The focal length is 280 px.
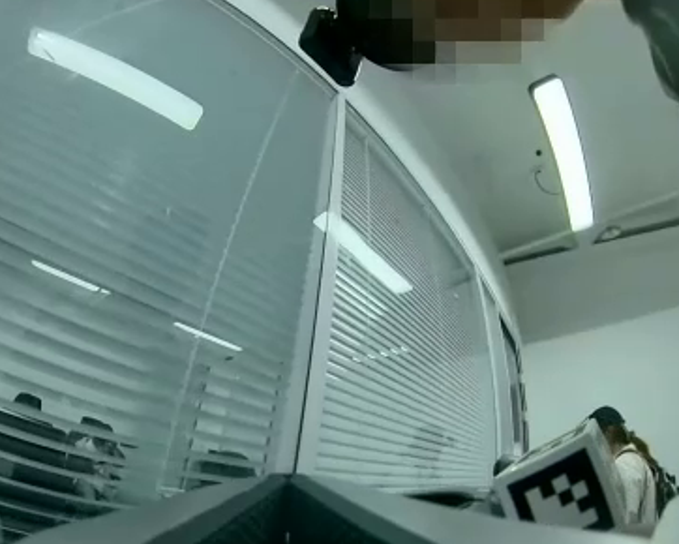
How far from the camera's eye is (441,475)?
608 mm

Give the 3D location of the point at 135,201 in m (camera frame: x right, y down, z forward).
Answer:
(-0.245, -0.099, 0.302)

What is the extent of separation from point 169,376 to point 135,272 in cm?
12.4

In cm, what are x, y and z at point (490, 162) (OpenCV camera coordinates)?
(126.3, -94.9, 232.3)

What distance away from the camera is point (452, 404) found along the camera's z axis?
0.777m

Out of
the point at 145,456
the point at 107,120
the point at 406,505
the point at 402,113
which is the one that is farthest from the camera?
the point at 402,113

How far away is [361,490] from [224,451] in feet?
0.871

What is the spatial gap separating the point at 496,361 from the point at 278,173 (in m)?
1.402

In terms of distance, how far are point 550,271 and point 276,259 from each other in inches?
134.03

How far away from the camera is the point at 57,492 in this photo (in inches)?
4.75

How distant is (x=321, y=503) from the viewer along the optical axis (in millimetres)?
68

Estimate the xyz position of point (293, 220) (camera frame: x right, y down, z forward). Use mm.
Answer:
(-81, -95, 518)

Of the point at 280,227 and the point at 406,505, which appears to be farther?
the point at 280,227

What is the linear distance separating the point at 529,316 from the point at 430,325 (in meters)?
2.452

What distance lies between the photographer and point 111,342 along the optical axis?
22.2cm

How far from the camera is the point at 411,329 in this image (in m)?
0.720

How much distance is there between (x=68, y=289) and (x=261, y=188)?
34.7cm

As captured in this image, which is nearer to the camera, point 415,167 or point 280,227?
point 280,227

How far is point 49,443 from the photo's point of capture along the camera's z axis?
0.450ft

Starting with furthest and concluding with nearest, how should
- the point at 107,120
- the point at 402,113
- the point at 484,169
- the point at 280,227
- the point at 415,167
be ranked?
the point at 484,169 → the point at 402,113 → the point at 415,167 → the point at 280,227 → the point at 107,120

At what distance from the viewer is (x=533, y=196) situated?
244.5cm

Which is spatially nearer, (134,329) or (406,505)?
(406,505)

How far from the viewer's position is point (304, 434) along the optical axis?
0.335 meters
